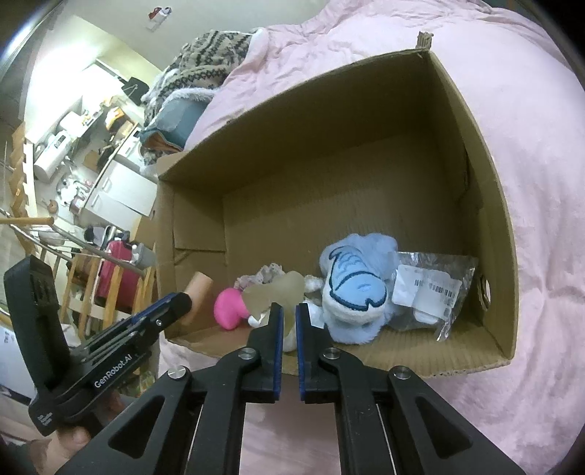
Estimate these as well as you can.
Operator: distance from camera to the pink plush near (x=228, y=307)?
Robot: 22.6 centimeters.
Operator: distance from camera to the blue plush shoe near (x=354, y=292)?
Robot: 13.0 centimeters.
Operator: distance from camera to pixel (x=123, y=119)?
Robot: 195.5 centimeters.
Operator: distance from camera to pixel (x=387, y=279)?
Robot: 15.2 centimeters.
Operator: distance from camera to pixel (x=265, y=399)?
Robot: 6.7 centimeters.
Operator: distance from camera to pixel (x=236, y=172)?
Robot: 23.7 centimeters.
